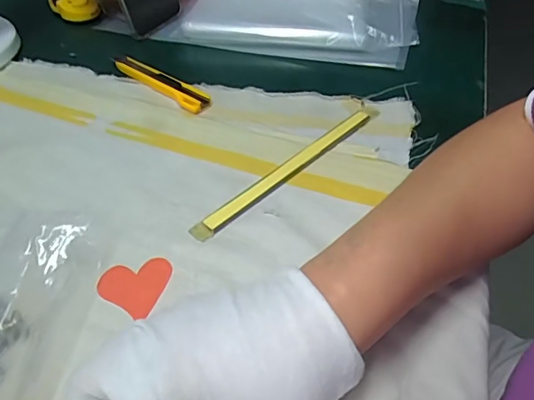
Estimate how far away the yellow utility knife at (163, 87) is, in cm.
42.6
